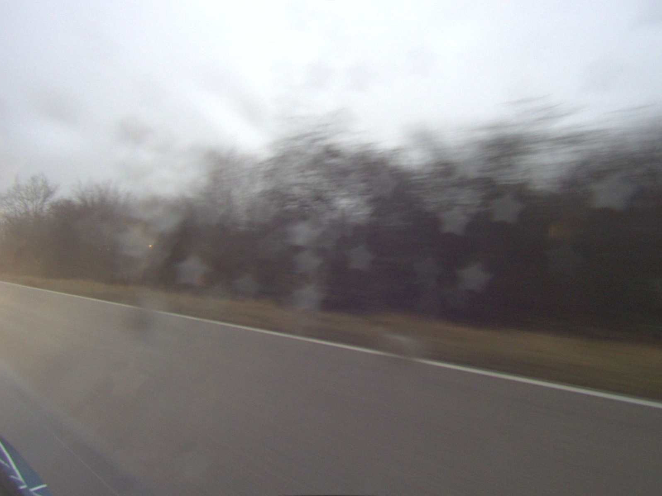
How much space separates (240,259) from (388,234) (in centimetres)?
676

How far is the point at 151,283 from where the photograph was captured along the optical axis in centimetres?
2055

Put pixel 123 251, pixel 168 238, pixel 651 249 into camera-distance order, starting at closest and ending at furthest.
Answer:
pixel 651 249
pixel 168 238
pixel 123 251

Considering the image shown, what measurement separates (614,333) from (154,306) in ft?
36.8

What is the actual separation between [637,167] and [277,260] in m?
11.3

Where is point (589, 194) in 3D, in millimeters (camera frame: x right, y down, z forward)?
(4981, -997, 7920)

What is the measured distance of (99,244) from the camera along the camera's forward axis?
25945 millimetres

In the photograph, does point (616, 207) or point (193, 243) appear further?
point (193, 243)

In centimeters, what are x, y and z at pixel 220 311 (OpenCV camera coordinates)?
(-285, 162, 1072)

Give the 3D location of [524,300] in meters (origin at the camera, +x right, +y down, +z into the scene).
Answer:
(3.95, 1.03, 8.41)

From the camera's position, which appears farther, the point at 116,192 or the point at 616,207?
the point at 116,192

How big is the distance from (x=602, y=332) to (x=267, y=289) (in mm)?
9687

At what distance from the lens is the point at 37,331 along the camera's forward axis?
8275mm

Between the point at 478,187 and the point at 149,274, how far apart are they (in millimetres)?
16855

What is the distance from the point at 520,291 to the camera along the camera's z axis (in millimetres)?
8385

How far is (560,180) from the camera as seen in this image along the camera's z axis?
330 inches

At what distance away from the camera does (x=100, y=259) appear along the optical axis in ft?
85.7

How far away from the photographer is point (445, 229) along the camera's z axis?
1021 cm

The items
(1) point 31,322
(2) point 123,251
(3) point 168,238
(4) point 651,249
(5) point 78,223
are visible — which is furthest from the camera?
(5) point 78,223

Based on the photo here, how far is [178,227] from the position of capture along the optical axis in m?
20.5

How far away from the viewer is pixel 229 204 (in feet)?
69.2

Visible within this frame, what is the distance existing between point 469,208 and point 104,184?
90.7 ft

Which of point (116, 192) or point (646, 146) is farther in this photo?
point (116, 192)
